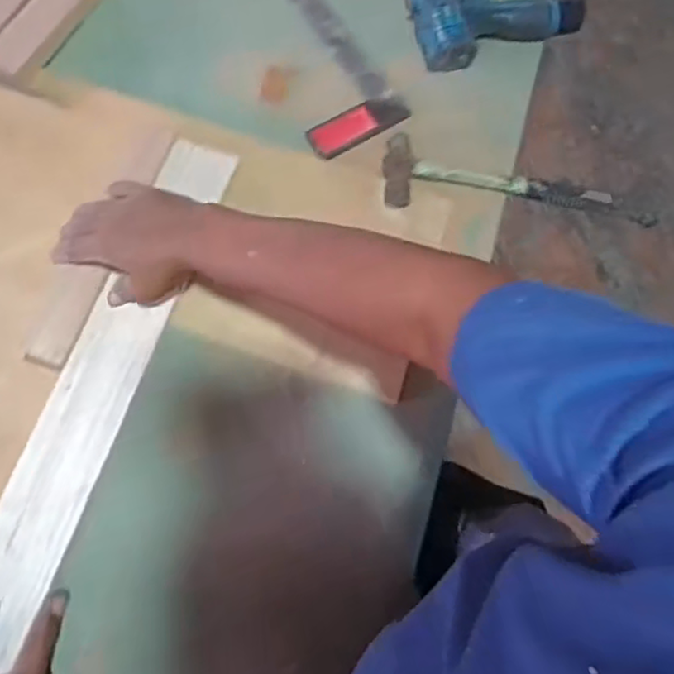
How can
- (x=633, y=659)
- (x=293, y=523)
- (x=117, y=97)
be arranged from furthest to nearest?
(x=117, y=97) → (x=293, y=523) → (x=633, y=659)

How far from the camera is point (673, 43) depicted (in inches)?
73.88

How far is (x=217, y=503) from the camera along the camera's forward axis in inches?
24.92

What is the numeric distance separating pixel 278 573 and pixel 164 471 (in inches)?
5.30

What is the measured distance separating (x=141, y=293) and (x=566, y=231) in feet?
4.376

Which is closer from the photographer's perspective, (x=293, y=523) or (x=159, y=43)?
(x=293, y=523)

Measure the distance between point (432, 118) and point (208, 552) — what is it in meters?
0.550

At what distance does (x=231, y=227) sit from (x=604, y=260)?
4.519 ft

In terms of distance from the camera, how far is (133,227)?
1.844ft

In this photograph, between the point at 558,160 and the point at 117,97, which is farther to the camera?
the point at 558,160

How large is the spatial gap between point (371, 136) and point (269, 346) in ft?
0.875

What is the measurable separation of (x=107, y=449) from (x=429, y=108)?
0.538 metres

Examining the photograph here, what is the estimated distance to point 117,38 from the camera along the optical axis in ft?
2.372

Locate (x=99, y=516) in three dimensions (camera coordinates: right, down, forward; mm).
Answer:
(-206, 146, 613)

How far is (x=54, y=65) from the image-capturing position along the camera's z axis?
27.90 inches

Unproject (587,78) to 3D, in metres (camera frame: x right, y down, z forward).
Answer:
(0.694, -0.725, 1.729)

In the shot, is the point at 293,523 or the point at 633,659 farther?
the point at 293,523

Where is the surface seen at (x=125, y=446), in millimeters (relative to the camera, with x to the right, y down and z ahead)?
(-189, 89, 619)

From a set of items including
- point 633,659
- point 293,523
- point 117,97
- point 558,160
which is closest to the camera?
point 633,659

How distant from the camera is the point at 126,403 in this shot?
623 millimetres

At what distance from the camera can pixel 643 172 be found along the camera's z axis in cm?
169.1

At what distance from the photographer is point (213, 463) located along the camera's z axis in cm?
63.4

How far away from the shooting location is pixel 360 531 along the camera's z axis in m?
0.645
